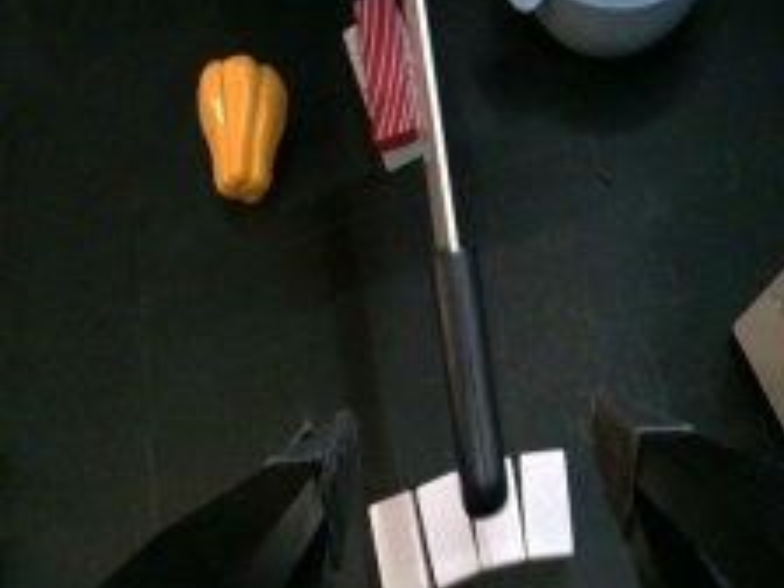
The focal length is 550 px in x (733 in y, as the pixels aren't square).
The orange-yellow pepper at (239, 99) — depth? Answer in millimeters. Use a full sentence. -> The z-distance from the camera to the orange-yellow pepper at (239, 99) is 334 millimeters.
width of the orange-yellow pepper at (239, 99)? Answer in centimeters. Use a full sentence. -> Edge to edge, the orange-yellow pepper at (239, 99) spans 4.7 centimeters.
